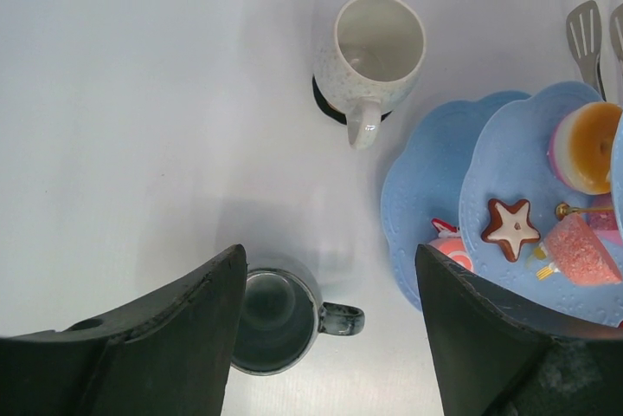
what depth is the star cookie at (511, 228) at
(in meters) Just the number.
0.284
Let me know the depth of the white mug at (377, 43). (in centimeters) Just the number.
35.0
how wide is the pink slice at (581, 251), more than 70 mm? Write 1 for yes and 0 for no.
0
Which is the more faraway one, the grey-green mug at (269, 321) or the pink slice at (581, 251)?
grey-green mug
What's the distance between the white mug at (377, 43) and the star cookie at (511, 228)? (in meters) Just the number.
0.207
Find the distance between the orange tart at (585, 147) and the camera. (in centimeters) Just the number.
27.3
